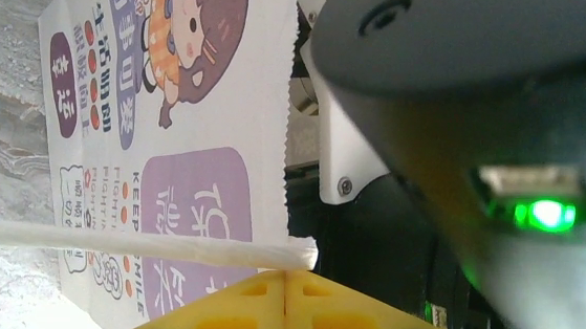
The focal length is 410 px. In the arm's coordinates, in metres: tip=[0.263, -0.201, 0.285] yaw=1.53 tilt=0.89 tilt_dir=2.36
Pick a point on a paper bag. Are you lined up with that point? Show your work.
Paper bag: at (178, 97)
Where the gripper would land if it went straight down: (186, 271)
Error right in the image ≈ 0.000 m
Error up in the image ≈ 0.059 m
Image right, in the arm's axes = (cos(yaw), sin(yaw)) = (cos(1.53), sin(1.53)) = (0.041, 0.999)
Image up, in the arm's axes = (-sin(yaw), cos(yaw)) = (-0.999, 0.041)
Move = error right × image right + error up × image up = 0.000 × (0.041, 0.999) + 0.059 × (-0.999, 0.041) = (-0.059, 0.002) m
New position = tip + move = (0.263, -0.201) + (-0.059, 0.002) = (0.204, -0.199) m
Length of the move = √((-0.059)² + 0.002²) = 0.059 m
Lined up (within 0.02 m)? 0.059 ≥ 0.02, so no
